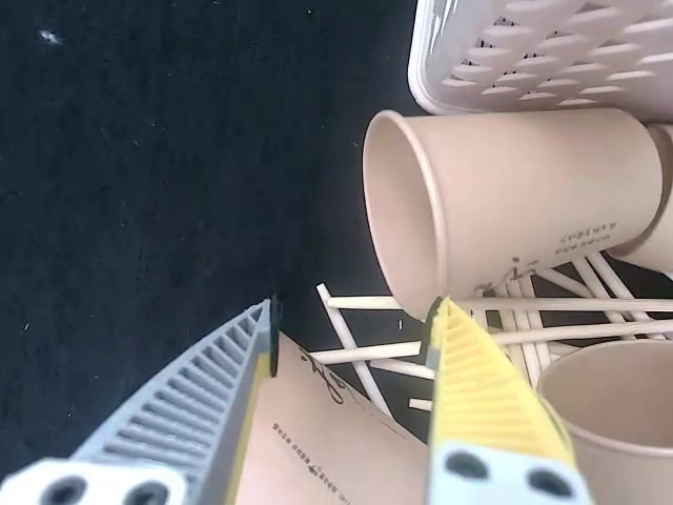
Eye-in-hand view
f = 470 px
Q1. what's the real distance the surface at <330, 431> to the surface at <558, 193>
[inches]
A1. Around 4in

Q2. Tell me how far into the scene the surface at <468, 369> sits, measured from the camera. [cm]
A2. Around 10cm

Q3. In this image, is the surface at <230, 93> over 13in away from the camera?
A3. No

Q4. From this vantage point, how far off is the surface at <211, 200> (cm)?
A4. Around 23cm

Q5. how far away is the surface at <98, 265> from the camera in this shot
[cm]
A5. Around 23cm

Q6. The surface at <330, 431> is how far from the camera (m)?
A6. Around 0.17m

